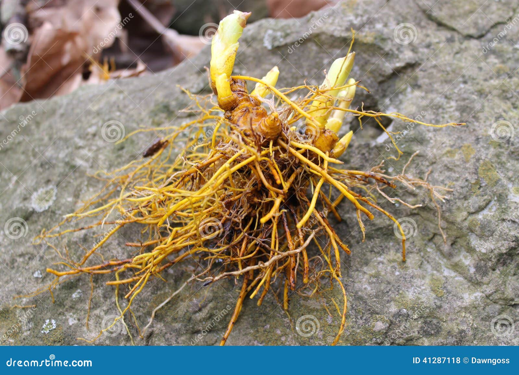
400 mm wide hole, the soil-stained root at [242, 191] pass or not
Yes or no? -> yes
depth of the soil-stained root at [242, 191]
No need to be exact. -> 237 mm
